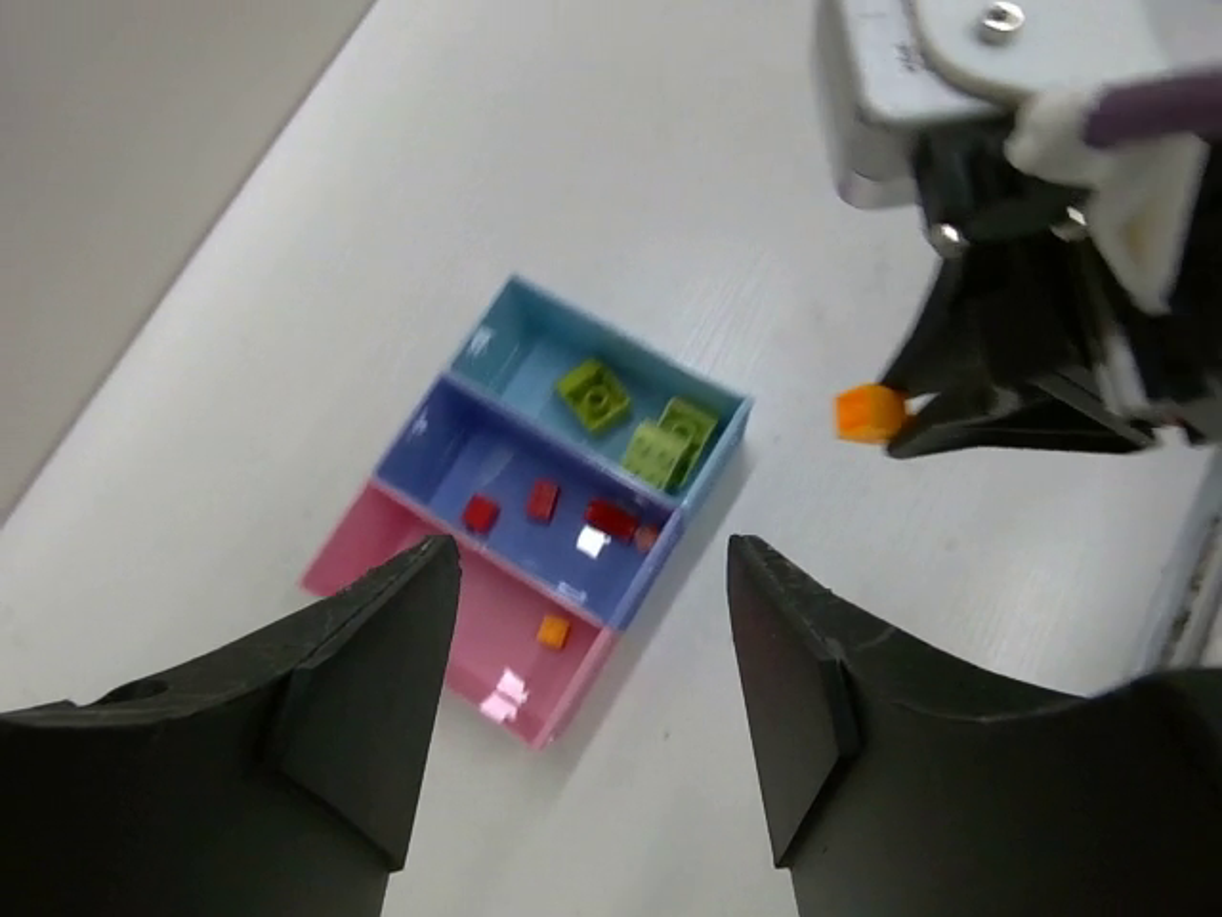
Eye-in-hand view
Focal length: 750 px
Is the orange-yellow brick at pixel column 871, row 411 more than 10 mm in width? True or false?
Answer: true
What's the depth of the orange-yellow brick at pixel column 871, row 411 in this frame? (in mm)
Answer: 252
